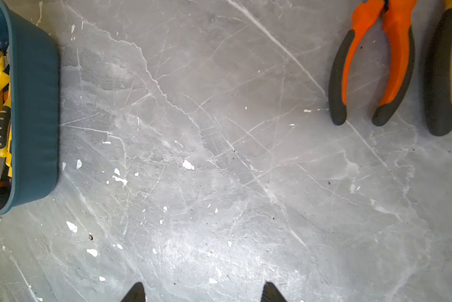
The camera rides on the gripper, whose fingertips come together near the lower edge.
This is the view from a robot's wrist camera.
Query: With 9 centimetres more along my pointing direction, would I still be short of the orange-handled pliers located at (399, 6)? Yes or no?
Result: Yes
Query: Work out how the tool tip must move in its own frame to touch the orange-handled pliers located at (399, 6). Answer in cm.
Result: Right 15.0 centimetres, up 12.1 centimetres, forward 13.7 centimetres
